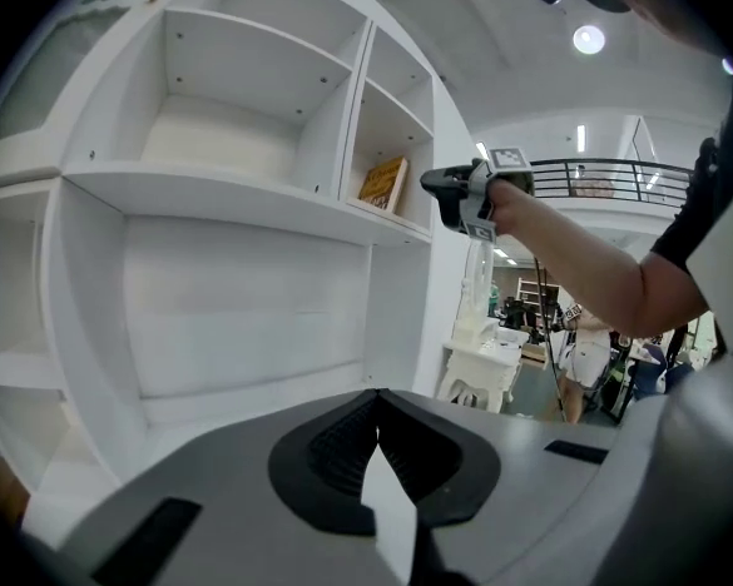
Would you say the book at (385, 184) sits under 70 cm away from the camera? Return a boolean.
True

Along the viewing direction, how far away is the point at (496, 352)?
The depth is 101.3 cm.

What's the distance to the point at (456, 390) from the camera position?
123.2 cm.

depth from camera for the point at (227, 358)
Approximately 41.0 cm.

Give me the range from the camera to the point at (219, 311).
The camera is 39.5 cm from the point at (219, 311).

